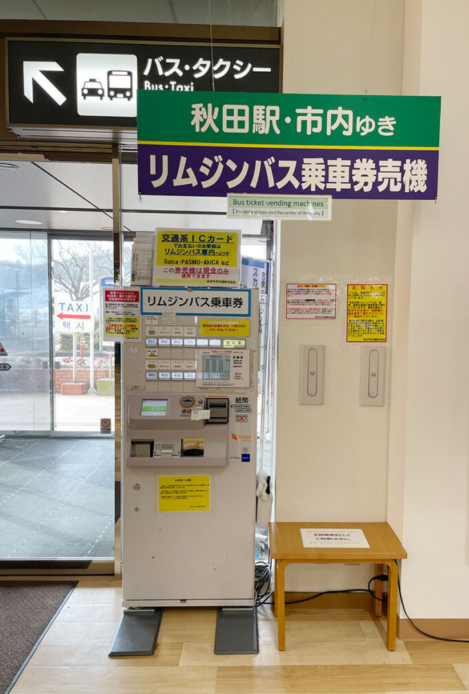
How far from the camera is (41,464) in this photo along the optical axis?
14.5ft

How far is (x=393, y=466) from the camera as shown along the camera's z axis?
246 cm

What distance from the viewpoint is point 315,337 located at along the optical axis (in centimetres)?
249

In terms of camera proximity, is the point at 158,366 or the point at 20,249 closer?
the point at 158,366

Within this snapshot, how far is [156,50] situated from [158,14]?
0.74 meters

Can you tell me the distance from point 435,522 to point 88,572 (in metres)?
2.25

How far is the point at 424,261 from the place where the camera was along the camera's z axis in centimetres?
222

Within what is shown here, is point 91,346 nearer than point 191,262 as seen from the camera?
No

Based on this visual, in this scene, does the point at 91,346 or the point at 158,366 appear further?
the point at 91,346

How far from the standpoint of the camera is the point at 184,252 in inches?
93.7

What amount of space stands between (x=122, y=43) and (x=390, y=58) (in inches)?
60.1

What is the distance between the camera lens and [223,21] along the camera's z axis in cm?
279

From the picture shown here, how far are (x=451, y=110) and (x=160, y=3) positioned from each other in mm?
2048

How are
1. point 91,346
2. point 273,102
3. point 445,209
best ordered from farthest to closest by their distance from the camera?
point 91,346 > point 445,209 > point 273,102

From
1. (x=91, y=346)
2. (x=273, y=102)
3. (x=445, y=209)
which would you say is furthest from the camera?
(x=91, y=346)

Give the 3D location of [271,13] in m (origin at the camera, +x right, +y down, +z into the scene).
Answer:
(0.24, -2.19, 2.73)

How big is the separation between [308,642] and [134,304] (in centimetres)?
210

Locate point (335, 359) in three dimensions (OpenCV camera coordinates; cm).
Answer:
(61, 7, 249)

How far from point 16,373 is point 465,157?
4.47m

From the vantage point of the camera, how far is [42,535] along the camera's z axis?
128 inches

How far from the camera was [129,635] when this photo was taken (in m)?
2.25

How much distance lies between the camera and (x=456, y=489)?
7.51ft

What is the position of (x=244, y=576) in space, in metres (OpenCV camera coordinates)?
(0.06, 1.33, 2.40)
